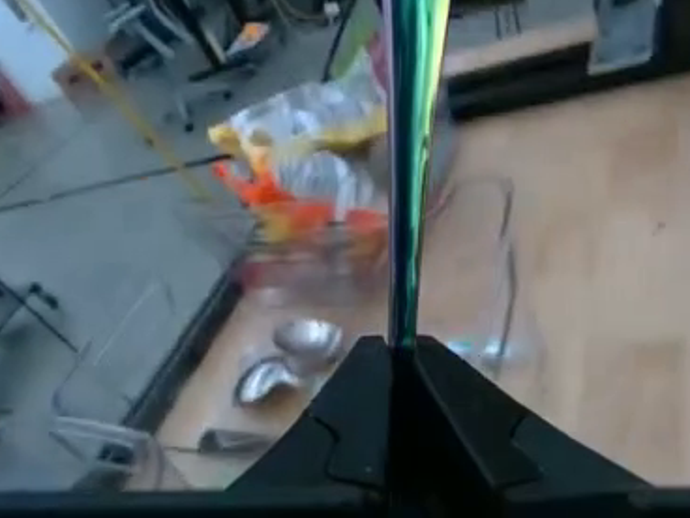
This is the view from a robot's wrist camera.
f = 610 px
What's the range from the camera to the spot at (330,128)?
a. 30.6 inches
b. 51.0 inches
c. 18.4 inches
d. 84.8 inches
c
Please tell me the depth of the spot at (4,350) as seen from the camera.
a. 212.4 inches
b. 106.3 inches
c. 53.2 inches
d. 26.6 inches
b
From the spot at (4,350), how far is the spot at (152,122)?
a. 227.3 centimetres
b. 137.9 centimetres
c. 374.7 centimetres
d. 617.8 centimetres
a
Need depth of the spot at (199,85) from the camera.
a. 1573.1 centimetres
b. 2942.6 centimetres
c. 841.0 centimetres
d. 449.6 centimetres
d
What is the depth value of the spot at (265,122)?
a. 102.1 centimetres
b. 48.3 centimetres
b
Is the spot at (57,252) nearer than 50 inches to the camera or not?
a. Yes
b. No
b
